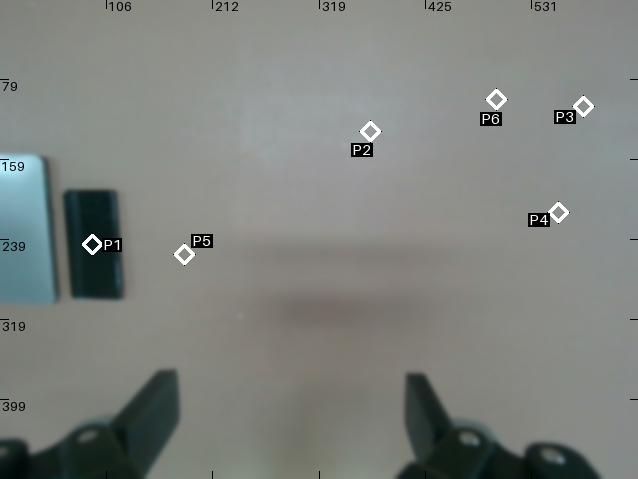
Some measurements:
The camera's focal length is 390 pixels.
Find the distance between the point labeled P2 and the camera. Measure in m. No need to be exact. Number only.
0.52
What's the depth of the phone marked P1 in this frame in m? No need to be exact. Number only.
0.55
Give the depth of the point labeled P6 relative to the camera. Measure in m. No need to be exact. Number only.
0.51
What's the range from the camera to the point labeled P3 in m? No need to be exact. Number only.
0.51
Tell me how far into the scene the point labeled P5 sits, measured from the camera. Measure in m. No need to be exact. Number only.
0.55
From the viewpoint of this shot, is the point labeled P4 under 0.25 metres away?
no
